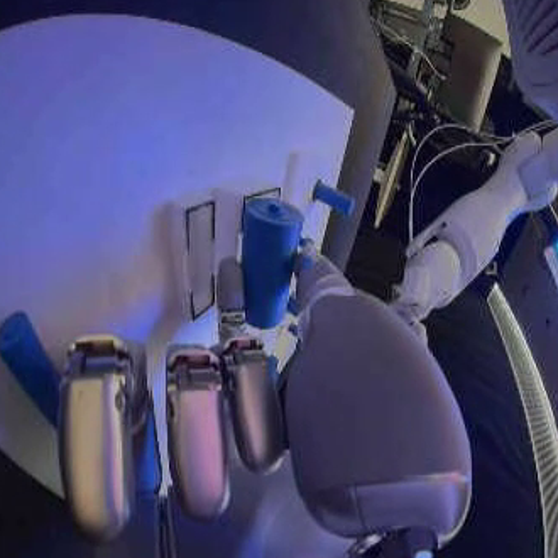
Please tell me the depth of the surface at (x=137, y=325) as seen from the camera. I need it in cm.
10.6
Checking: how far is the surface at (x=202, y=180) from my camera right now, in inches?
4.6
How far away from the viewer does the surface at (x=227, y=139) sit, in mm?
121
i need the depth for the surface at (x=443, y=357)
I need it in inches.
49.6
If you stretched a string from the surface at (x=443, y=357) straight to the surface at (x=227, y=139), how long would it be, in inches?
66.4
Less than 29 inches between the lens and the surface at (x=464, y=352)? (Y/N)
N
